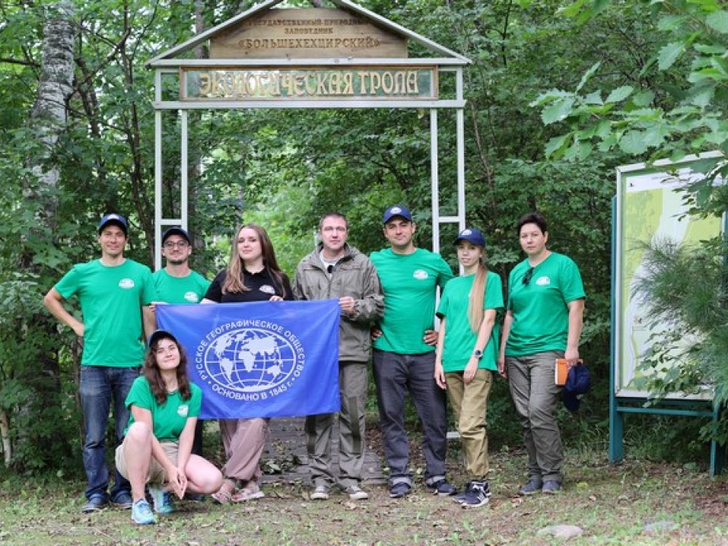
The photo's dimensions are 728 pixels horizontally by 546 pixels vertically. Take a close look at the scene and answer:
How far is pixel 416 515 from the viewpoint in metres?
6.03

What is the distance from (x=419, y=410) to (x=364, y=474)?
0.86 m

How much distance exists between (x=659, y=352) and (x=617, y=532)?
1941 millimetres

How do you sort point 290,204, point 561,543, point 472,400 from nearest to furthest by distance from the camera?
point 561,543, point 472,400, point 290,204

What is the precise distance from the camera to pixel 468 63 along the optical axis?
306 inches

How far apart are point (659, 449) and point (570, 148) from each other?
370 centimetres

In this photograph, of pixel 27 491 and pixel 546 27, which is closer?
pixel 27 491

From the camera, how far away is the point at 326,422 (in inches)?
267

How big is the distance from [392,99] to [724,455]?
368 cm

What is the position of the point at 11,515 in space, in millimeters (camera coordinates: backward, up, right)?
(-6279, -1639, -2374)

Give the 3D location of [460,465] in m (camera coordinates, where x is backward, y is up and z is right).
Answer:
(-8.26, -1.68, 0.84)

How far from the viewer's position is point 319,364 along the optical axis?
22.1ft

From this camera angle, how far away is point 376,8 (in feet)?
35.3

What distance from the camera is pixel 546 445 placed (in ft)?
21.7

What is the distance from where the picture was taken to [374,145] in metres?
10.2

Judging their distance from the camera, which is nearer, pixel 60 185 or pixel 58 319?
pixel 58 319

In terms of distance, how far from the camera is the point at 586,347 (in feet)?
30.5

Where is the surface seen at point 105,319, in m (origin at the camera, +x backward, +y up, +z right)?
(-6.47, -0.32, -1.79)

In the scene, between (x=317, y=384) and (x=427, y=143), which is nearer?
(x=317, y=384)

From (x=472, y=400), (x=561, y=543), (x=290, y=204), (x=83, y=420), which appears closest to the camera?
(x=561, y=543)

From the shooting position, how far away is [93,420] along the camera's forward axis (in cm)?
646

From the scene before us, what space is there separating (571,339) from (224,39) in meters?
3.66

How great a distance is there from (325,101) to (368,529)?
3577mm
